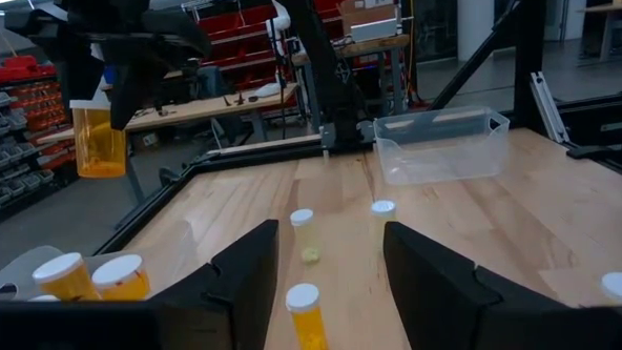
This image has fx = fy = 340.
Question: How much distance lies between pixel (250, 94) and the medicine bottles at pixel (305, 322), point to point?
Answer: 2.338 meters

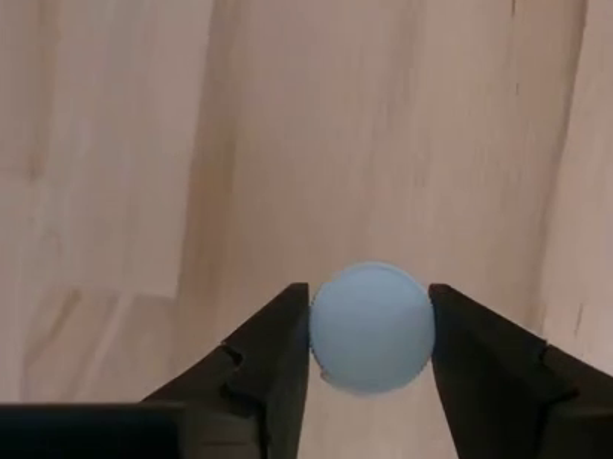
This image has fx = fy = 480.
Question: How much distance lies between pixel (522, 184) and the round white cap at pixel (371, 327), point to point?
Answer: 0.116 meters

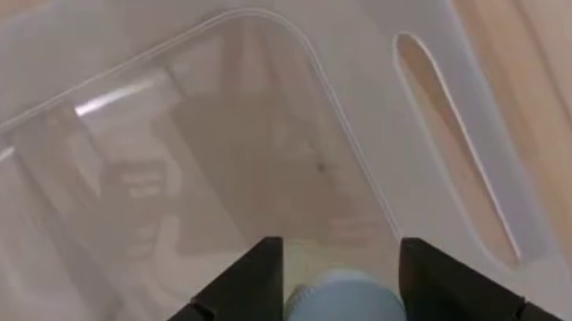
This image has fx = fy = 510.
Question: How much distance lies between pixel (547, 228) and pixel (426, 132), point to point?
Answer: 0.056 meters

